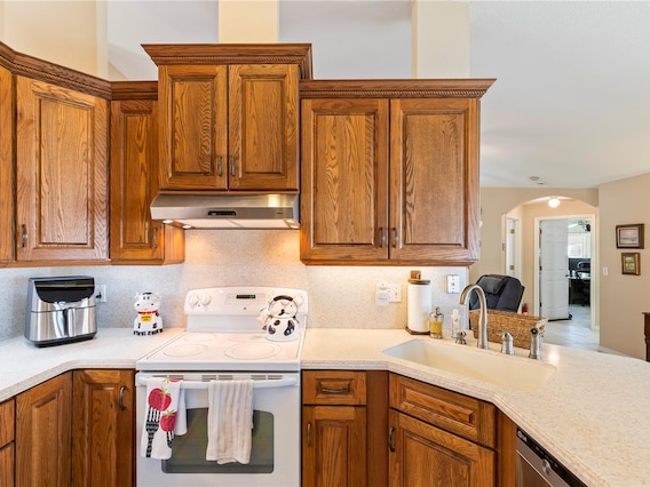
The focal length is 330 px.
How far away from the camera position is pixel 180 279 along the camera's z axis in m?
2.10

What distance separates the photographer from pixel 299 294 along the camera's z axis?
201 cm

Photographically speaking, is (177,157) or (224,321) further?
(224,321)

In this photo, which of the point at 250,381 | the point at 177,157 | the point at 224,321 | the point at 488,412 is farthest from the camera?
the point at 224,321

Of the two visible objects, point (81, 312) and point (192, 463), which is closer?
point (192, 463)

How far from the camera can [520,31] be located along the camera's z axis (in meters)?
2.06

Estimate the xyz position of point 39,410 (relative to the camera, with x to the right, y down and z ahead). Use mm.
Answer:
(-1184, 694, 1337)

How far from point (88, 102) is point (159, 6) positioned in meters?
0.76

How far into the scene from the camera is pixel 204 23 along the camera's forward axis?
2117 millimetres

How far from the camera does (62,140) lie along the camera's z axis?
1680 millimetres

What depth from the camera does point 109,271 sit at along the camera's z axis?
6.86 ft

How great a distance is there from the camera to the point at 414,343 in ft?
6.01

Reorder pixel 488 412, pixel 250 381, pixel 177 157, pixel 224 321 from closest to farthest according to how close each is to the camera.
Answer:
pixel 488 412
pixel 250 381
pixel 177 157
pixel 224 321

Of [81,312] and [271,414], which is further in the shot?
[81,312]

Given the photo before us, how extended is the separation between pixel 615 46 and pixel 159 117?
2829 millimetres

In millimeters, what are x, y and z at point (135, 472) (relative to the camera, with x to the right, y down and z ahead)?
(-866, 1048, 1482)

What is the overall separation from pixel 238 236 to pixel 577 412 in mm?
1804

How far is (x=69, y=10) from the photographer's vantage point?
6.52 feet

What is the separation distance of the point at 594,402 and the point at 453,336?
75cm

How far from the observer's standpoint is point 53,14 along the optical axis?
1.94 meters

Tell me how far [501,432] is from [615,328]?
17.3 ft

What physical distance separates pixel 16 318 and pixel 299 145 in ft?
6.29

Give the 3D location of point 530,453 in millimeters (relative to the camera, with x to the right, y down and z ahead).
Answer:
(637, 652, 1029)
